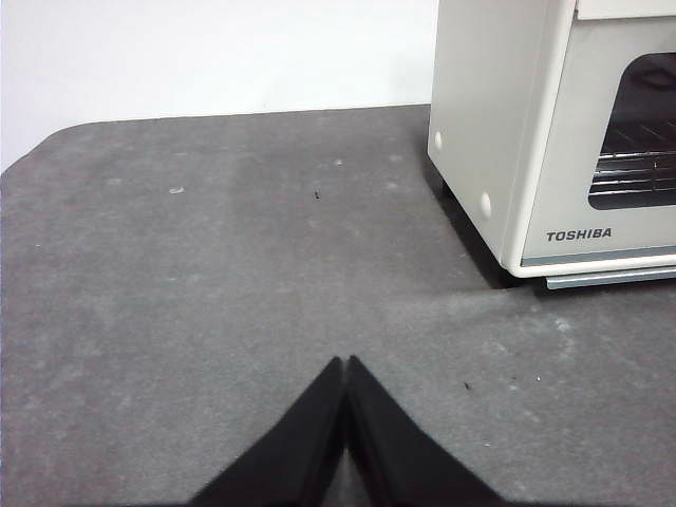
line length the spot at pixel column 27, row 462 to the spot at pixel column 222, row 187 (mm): 307
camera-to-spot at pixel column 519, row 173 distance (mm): 273
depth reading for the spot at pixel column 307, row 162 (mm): 538
